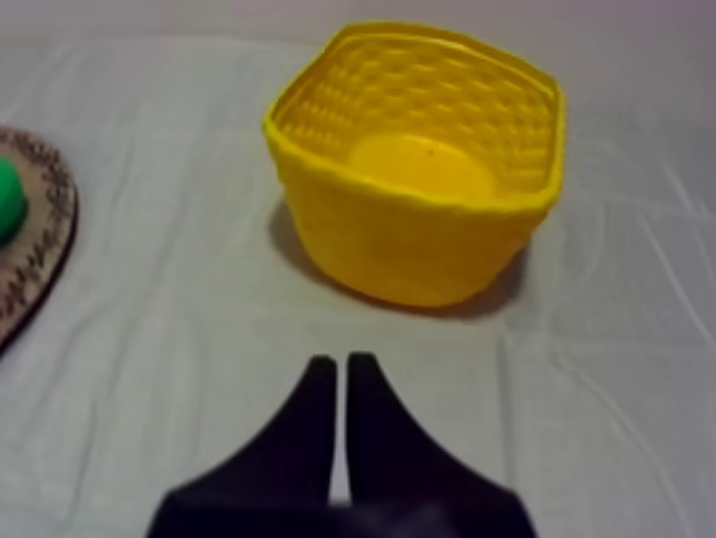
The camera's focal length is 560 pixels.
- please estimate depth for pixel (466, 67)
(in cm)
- 43.6 centimeters
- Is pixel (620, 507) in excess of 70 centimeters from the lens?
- no
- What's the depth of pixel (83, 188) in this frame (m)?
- 0.410 meters
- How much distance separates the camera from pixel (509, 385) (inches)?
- 13.2 inches
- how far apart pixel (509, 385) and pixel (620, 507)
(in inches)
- 4.2 inches
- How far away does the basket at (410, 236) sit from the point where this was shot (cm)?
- 30.6 centimeters
